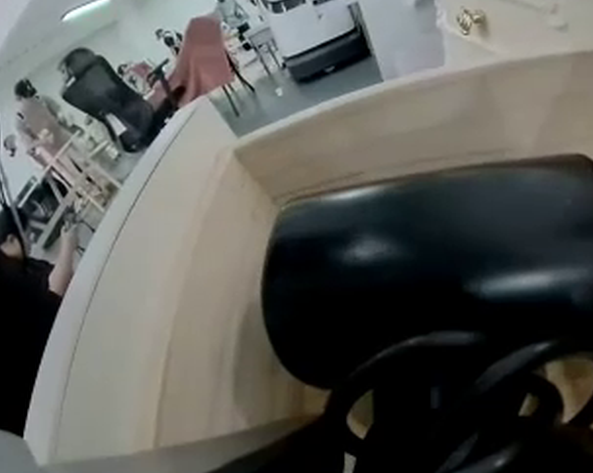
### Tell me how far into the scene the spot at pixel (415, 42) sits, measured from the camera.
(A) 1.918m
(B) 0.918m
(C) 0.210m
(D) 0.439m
B

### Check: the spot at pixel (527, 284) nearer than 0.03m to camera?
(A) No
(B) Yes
A

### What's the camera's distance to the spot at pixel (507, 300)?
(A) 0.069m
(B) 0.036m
A

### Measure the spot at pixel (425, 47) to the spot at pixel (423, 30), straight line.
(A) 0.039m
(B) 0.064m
B

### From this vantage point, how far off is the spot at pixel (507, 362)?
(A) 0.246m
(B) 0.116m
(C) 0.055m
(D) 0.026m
C

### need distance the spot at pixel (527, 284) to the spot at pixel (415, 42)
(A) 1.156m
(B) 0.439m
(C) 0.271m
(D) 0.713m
A

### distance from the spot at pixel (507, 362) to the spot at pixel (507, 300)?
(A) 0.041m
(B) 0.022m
B

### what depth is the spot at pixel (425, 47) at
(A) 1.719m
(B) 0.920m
B

